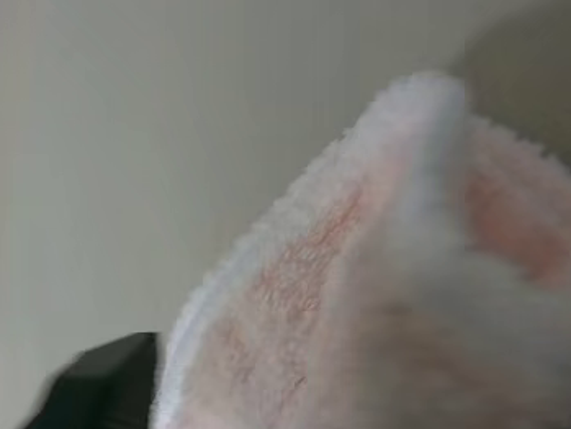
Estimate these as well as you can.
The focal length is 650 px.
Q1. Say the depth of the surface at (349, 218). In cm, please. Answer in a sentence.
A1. The z-distance from the camera to the surface at (349, 218) is 10.9 cm.

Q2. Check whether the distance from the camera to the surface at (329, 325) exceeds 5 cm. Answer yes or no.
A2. Yes

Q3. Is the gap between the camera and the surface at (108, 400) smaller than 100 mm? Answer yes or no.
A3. Yes

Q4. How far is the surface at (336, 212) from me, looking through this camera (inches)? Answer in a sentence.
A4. The camera sees the surface at (336, 212) at a depth of 4.5 in.

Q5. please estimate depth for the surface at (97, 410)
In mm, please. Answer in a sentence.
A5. In this image, the depth of the surface at (97, 410) is roughly 71 mm.

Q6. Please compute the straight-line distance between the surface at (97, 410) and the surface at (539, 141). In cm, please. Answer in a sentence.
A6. The estimated distance from the surface at (539, 141) to the surface at (97, 410) is 7.0 cm.

